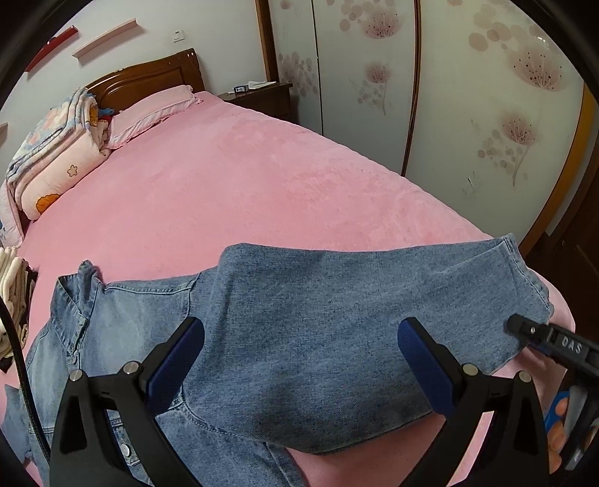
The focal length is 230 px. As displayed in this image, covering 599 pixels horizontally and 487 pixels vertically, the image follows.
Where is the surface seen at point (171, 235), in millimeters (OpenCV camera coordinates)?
(-205, -30, 333)

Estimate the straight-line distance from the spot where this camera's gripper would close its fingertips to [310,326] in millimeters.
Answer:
79

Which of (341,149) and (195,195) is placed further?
(341,149)

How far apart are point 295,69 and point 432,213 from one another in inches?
62.06

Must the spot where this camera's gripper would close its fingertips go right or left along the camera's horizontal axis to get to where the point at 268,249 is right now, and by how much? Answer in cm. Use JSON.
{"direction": "left", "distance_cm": 2.6}

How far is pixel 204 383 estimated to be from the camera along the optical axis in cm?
16.7

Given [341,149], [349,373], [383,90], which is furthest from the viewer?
[383,90]

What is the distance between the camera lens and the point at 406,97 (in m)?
0.76

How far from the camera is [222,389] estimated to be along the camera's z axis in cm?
16.1

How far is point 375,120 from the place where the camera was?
0.99 meters

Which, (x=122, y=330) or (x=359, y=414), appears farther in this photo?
(x=122, y=330)

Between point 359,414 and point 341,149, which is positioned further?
point 341,149

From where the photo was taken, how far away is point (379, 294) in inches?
8.65

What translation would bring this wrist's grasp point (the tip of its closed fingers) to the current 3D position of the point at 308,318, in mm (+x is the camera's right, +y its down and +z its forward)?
(9, 24, 76)

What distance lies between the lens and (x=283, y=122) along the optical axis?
23.43 inches

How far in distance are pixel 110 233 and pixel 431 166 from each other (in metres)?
1.17

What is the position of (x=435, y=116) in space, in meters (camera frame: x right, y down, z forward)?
(0.561, -0.562, 0.692)

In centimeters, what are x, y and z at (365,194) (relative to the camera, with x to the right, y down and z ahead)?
(10.4, -9.2, 33.6)

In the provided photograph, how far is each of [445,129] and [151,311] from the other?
106.6cm

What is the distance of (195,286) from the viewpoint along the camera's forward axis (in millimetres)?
243

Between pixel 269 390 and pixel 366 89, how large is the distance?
124.7cm

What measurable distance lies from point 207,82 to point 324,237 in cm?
170.0

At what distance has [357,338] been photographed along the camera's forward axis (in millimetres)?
195

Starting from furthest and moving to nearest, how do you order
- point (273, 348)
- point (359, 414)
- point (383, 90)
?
point (383, 90)
point (273, 348)
point (359, 414)

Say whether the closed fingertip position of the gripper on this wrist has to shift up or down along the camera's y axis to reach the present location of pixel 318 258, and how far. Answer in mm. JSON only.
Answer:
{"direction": "up", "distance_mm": 31}

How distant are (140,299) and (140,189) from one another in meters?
0.35

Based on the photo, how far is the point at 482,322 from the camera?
17.0 centimetres
